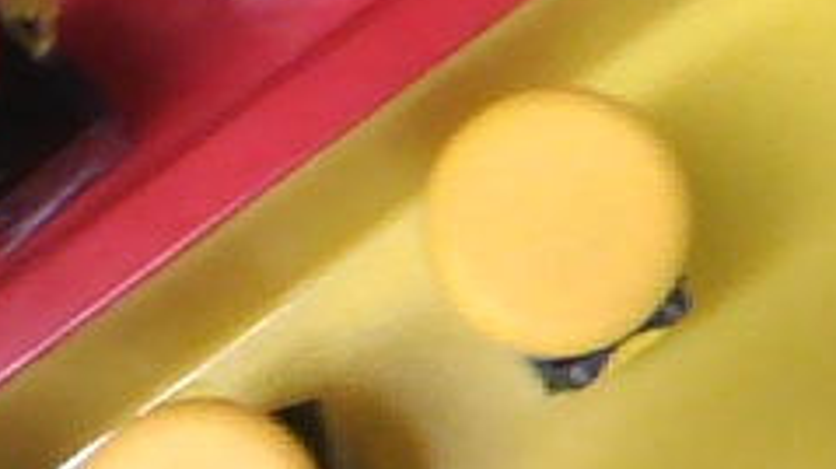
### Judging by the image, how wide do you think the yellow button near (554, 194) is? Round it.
Roughly 4 cm.

